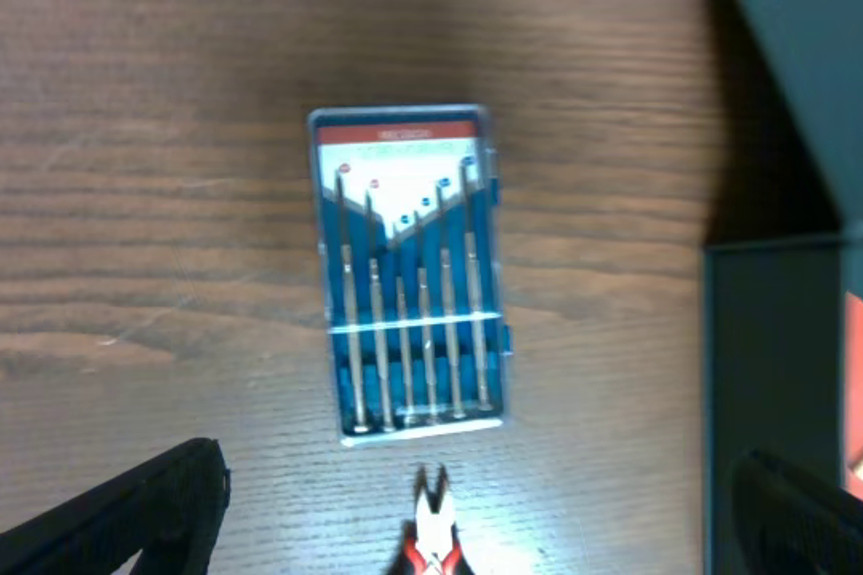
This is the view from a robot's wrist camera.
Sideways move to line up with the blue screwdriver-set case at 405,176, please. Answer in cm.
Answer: 3.2 centimetres to the left
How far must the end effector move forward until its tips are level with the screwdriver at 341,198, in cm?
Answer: around 13.3 centimetres
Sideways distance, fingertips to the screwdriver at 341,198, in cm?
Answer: 5.6 centimetres to the left
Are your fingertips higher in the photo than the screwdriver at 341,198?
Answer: no
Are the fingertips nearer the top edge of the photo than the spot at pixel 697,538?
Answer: yes
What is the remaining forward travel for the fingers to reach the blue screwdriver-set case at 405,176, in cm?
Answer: around 14.3 centimetres
